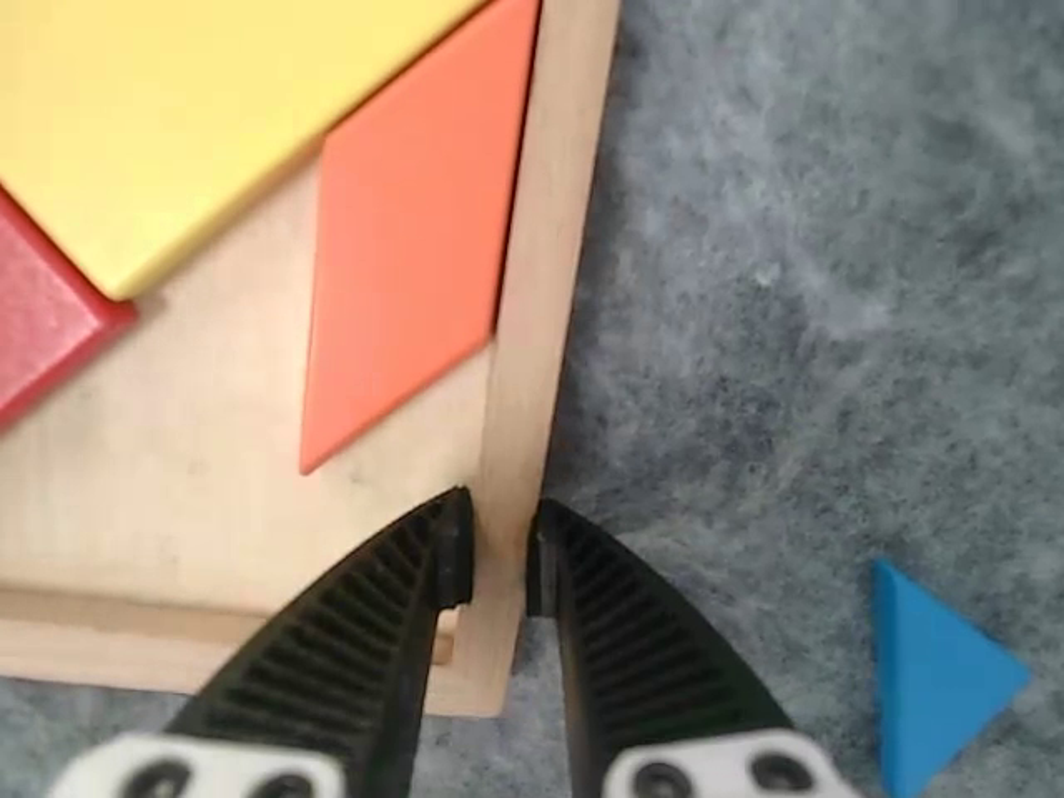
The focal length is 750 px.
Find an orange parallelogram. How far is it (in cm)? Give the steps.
Pixel: (418, 250)
Edge pixels: (319, 222), (506, 248)
Apparent size = sqrt((506 - 319)**2 + (248 - 222)**2) = 189 px
Physical size ~ 2.7 cm
Distance from the camera = focal length * physical size / apparent size = 750 * 2.7 / 189 = 10.7 cm
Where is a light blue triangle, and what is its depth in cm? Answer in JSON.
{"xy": [933, 674], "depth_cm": 13.1}
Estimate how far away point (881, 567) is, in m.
0.129
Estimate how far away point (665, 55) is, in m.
0.108
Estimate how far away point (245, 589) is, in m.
0.123
